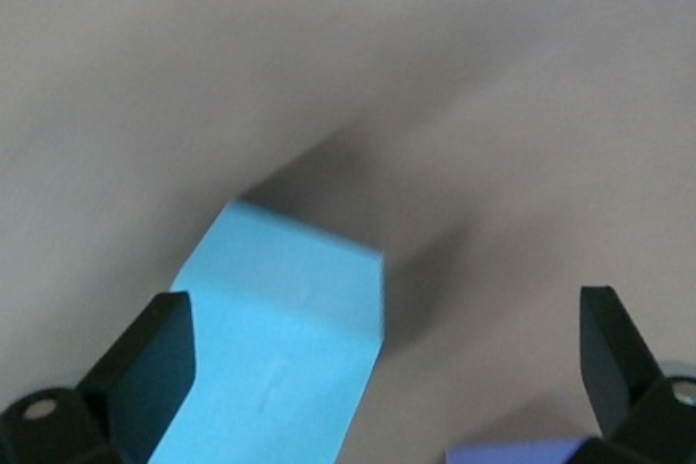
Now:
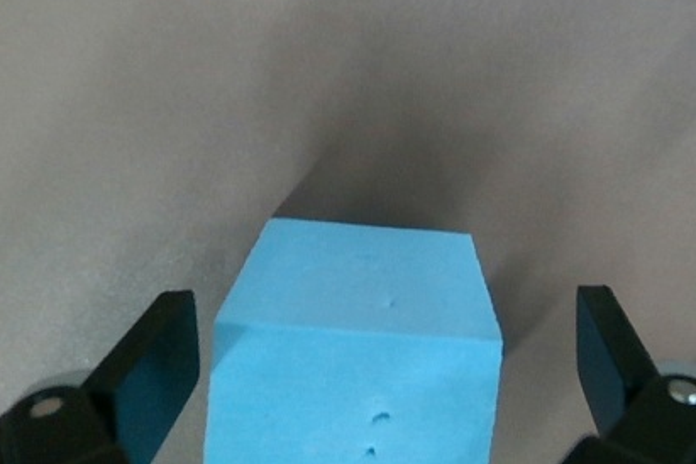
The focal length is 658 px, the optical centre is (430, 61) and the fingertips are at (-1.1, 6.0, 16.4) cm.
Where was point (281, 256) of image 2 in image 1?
[231, 240]
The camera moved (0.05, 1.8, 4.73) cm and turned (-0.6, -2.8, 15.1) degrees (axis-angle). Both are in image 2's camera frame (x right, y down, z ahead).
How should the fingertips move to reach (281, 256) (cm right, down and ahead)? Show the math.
Match in image 1: (231, 240)
Lens distortion: small
Corrected for the turn = (231, 240) rotated by (0.6, 2.8, -15.1) degrees = (317, 271)
Disparity in x = 317 - 281 = 36 px
Pixels from centre = 317 - 430 = -113 px
Depth = (focal length · move right - pixels from centre · move ahead) / disparity = (658 · 0.05 - (-113) · 4.73) / 36 = (32.9 - (-534.49)) / 36 = 567.39 / 36 = 15.8 cm
Right of the camera = (x - centre x) · depth / focal length = (281 - 430) · 15.8 / 658 = -3.6 cm
Down from the camera = (y - centre y) · depth / focal length = (256 - 61) · 15.8 / 658 = 4.7 cm
Offset = (right, down, depth) - fingertips = (-3.6, 4.7, 15.8) - (-1.1, 6.0, 16.4) = (-2.5, -1.3, -0.6) cm
Between the fingers? maybe
